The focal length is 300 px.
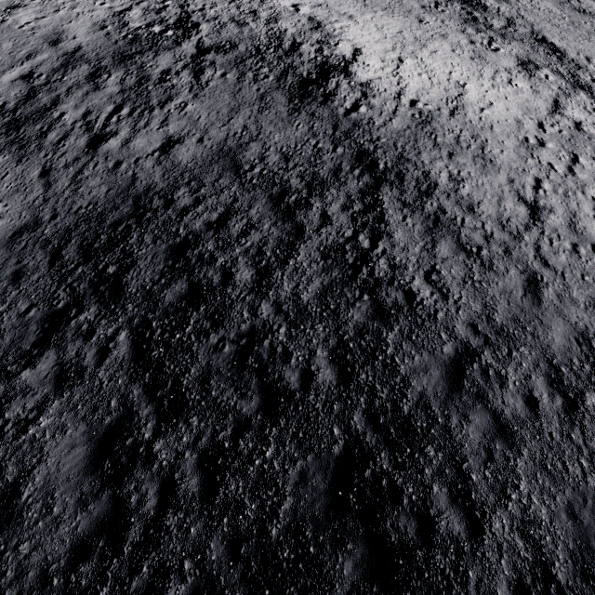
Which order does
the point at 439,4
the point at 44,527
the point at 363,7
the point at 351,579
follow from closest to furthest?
the point at 351,579 < the point at 44,527 < the point at 363,7 < the point at 439,4

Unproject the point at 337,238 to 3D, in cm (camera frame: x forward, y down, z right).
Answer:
(1045, -207, 142)

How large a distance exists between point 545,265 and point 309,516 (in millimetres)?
10723

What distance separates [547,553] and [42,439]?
467 inches

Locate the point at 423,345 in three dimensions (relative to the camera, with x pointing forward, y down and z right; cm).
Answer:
(850, 137, 360)

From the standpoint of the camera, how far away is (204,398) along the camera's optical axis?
310 inches

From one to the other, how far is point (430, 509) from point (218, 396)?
5.60m

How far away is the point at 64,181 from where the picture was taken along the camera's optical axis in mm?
11516

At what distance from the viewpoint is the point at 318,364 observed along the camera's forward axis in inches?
325

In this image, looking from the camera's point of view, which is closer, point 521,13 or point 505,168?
point 505,168

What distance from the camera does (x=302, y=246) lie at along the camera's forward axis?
1023cm

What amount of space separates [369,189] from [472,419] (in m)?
8.66

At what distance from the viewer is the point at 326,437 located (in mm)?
7359

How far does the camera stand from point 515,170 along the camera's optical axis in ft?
42.7

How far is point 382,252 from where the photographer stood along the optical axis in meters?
10.2

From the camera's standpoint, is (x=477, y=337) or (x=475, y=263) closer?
(x=477, y=337)

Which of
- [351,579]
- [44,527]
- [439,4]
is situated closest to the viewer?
[351,579]

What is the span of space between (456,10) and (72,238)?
35.4 m

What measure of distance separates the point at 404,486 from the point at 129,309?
8.90 metres

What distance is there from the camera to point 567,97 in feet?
60.7

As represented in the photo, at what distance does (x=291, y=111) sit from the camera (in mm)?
14227

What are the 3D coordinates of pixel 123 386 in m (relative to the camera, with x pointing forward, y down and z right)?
(8.08, 2.41, -4.73)

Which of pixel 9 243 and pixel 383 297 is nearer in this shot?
pixel 383 297
